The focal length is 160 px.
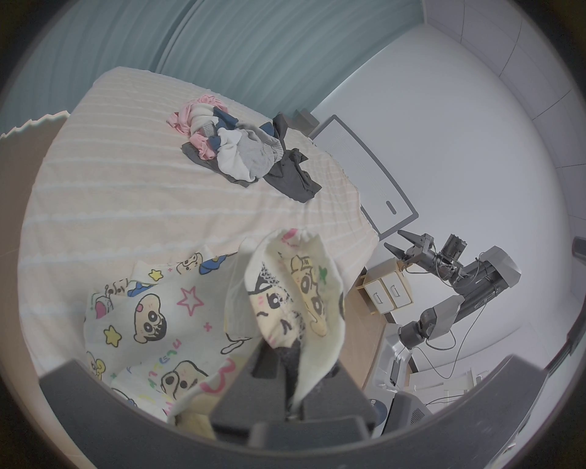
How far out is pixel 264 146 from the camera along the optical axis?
0.514 meters

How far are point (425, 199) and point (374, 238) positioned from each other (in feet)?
2.285

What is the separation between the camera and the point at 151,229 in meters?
0.233

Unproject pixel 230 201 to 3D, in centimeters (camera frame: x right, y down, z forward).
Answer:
(-17.0, -9.0, 40.9)

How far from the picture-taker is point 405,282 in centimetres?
131.4

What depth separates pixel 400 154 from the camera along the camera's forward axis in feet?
4.259

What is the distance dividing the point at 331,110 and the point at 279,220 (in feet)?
6.212

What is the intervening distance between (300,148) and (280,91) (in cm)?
78.7

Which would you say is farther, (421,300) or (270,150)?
(421,300)

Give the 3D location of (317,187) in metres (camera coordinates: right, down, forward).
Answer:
(0.132, -0.254, 0.820)

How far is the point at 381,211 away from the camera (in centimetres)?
148.5

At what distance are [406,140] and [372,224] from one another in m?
0.957

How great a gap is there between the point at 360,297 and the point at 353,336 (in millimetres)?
472

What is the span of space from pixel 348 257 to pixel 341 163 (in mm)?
1293

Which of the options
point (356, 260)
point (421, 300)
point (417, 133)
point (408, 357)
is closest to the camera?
point (408, 357)

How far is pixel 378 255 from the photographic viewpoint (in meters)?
1.633

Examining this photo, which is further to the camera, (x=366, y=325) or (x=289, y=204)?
(x=366, y=325)

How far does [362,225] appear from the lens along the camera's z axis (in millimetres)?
1217

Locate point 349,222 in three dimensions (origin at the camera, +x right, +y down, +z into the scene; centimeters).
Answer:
(37.3, -8.1, 101.4)

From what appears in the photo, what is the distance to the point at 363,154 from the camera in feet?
4.864

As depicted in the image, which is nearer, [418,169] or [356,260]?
[356,260]

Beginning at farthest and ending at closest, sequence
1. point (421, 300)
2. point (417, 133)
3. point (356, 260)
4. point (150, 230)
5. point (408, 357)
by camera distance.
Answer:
point (421, 300)
point (417, 133)
point (356, 260)
point (408, 357)
point (150, 230)

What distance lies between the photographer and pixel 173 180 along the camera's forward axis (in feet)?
1.023
